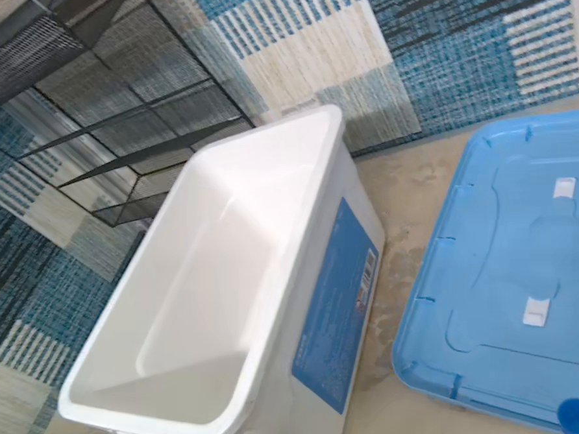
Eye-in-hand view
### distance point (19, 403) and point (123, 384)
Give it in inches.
About 17.6 inches apart.

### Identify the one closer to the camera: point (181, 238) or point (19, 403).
Point (181, 238), I think.

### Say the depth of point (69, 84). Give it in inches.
Somewhere near 31.9 inches.

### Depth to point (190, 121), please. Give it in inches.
I'd say 30.6 inches.

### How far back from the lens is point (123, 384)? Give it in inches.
The depth is 18.0 inches.

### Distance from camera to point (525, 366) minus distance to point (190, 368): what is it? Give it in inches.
Approximately -6.4 inches.

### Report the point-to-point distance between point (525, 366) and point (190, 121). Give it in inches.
approx 24.5 inches

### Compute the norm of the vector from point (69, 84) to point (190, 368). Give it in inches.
The distance is about 21.3 inches.

